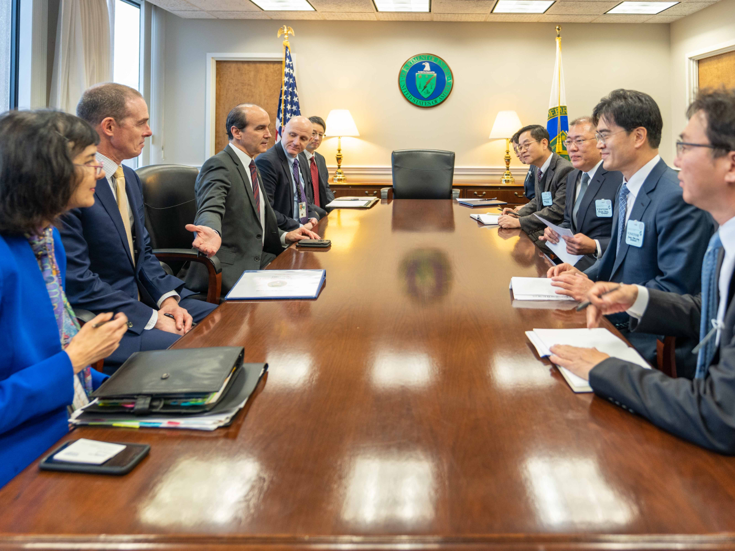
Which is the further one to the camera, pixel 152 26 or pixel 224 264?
pixel 152 26

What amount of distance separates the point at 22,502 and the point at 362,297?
1.18 metres

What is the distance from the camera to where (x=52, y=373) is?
3.46ft

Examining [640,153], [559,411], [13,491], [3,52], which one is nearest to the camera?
[13,491]

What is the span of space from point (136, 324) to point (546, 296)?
4.46 ft

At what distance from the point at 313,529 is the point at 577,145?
320 centimetres

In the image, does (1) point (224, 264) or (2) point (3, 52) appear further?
(2) point (3, 52)

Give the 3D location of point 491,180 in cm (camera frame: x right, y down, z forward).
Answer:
(165, -126, 777)

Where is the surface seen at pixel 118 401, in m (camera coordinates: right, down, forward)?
(-0.43, 0.22, 0.99)

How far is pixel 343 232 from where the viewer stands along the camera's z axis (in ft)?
11.1

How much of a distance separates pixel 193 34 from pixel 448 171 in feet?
12.9

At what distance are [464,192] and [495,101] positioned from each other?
133 cm

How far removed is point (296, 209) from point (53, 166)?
10.4 ft

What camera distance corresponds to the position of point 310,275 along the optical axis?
212cm

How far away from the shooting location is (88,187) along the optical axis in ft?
4.33

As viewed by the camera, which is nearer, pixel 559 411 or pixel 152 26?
pixel 559 411

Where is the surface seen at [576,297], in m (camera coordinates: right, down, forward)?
(0.63, 0.07, 1.76)

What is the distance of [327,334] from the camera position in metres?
1.46

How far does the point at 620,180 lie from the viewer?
297cm

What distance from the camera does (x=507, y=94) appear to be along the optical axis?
761cm

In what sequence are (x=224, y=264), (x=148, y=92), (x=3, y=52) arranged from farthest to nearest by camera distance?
(x=148, y=92) > (x=3, y=52) > (x=224, y=264)

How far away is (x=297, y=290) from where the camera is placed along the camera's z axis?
1889 mm

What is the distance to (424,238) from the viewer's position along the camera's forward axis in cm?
311
